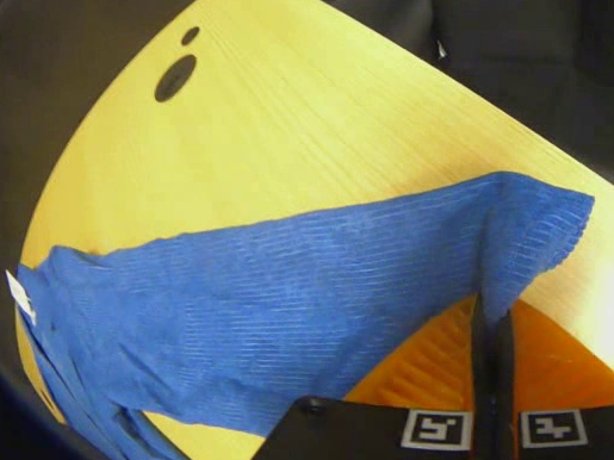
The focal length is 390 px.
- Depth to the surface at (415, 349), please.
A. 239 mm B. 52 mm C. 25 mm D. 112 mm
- D.
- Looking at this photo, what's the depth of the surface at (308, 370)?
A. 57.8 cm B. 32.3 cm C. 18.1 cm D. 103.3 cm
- C.
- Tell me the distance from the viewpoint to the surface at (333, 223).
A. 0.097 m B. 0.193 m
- B.
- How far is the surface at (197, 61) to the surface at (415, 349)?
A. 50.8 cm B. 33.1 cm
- B.
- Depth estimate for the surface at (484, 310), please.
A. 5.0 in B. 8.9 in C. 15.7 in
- A.
